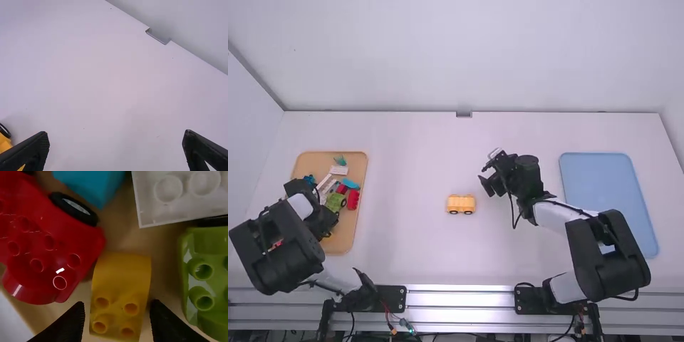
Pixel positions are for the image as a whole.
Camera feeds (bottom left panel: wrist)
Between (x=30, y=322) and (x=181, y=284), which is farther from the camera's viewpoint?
(x=30, y=322)

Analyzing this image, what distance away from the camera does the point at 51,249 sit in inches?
2.68

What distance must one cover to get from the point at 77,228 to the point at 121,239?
0.03 metres

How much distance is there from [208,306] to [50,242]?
0.277ft

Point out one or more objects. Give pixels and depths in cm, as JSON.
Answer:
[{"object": "white block", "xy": [178, 196], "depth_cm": 5.8}, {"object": "yellow curved block", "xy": [121, 278], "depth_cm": 7.5}, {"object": "green block", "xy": [210, 274], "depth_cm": 6.4}, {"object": "blue block", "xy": [96, 185], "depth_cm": 6.1}]

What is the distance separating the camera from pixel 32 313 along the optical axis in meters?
0.12

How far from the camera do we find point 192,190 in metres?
0.06

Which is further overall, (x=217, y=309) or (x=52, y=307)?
(x=52, y=307)

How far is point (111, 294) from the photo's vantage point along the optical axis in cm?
7.6

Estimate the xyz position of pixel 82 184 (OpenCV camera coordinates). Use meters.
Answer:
(-0.016, -0.034, 0.064)

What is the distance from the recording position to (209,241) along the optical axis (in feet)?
0.20

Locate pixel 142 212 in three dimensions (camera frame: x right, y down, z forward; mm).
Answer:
(12, -21, 64)

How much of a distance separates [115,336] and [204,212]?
8.1 centimetres

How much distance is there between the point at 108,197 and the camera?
0.221 ft

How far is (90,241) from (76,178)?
0.03 metres

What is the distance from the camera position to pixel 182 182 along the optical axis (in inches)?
2.31

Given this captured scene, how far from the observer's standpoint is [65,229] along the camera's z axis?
6.2 centimetres
